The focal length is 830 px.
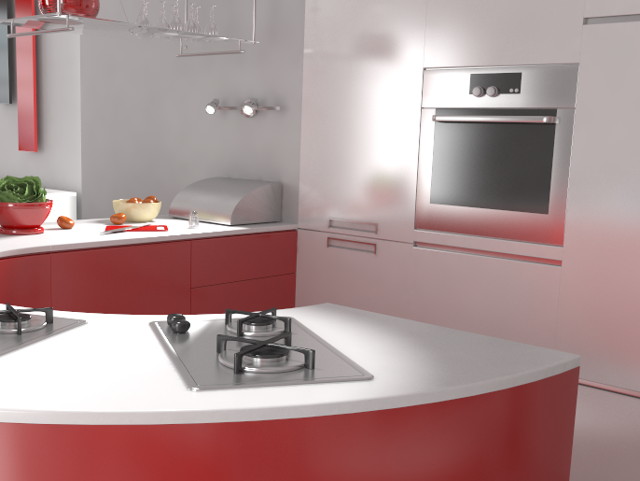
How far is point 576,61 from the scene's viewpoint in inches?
108

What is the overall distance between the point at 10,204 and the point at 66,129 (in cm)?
234

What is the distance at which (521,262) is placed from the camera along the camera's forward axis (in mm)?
2904

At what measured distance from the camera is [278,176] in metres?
3.63

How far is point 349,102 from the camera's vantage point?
335 cm

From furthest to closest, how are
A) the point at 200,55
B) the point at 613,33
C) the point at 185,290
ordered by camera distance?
the point at 200,55 > the point at 185,290 > the point at 613,33

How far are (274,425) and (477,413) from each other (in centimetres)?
35

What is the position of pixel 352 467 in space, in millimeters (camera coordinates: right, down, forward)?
(48, 337, 1218)

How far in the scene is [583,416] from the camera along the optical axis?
2790 millimetres

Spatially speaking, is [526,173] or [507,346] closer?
[507,346]

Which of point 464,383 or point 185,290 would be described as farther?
point 185,290

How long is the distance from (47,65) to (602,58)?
361cm

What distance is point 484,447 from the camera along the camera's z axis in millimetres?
1346

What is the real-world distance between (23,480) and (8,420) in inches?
3.4

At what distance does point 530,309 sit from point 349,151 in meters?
0.98

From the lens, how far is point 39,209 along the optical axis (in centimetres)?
289

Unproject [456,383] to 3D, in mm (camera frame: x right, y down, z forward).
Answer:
(216, 226, 1310)

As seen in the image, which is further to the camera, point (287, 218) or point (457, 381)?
point (287, 218)

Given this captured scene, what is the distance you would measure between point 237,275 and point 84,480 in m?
2.22

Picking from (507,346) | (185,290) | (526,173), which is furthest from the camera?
(185,290)

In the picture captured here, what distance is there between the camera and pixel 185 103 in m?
4.00

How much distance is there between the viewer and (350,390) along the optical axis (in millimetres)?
1248

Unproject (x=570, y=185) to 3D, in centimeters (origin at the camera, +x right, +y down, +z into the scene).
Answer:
(82, -18, 277)
